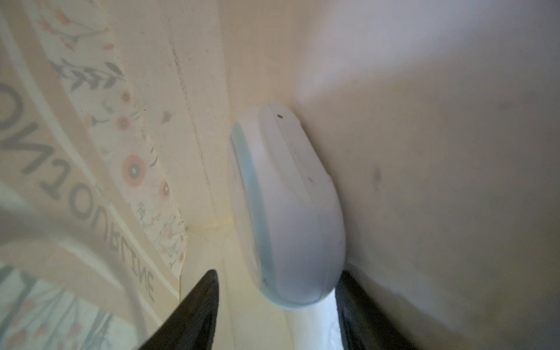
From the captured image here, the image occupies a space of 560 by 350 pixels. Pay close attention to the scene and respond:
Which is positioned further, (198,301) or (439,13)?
(198,301)

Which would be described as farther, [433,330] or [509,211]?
[433,330]

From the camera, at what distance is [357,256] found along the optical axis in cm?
8.8

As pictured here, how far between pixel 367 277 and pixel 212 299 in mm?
69

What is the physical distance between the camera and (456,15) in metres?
0.040

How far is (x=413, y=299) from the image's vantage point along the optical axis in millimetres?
63

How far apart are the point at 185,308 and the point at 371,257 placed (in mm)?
73

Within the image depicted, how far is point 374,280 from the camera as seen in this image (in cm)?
7.9

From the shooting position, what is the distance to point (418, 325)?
2.46 inches

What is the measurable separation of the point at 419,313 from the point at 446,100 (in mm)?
59

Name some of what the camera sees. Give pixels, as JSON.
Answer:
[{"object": "alarm clock", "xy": [287, 205]}]

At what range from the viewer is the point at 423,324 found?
0.199 feet

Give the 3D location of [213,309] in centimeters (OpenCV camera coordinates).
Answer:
(-2.9, 5.9, 9.0)

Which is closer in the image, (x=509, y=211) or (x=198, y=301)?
(x=509, y=211)

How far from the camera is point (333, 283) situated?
0.078 metres

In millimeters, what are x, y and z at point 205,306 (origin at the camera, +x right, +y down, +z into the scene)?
(-30, 52, 80)

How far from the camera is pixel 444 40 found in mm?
42
